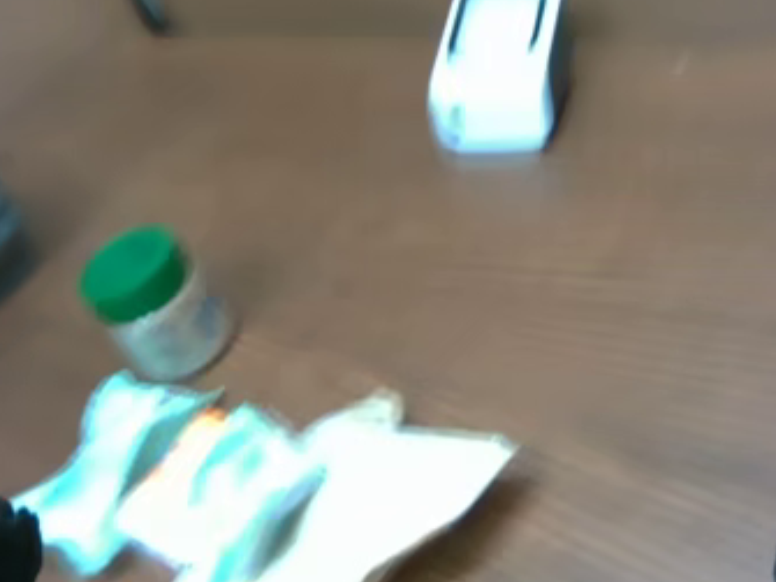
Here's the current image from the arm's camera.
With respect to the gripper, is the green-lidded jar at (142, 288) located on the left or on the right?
left
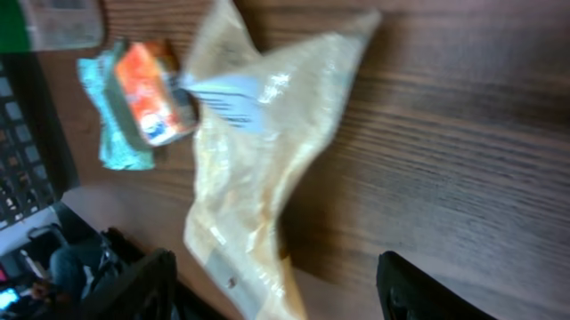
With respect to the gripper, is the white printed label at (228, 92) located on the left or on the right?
left
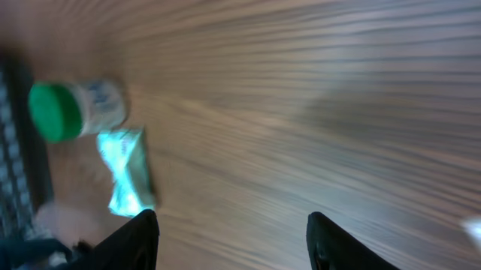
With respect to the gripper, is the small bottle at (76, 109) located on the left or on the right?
left
